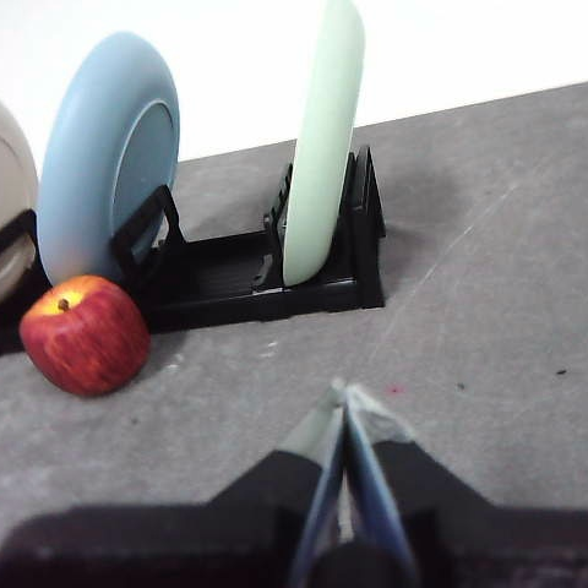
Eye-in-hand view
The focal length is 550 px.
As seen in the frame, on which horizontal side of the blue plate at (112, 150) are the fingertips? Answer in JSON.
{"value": "right"}

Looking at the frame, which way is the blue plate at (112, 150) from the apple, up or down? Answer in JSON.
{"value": "up"}

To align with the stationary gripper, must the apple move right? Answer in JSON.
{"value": true}

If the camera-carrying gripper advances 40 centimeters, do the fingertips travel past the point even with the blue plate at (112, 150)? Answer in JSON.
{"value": true}

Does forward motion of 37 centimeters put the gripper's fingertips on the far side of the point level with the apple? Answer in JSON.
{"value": true}

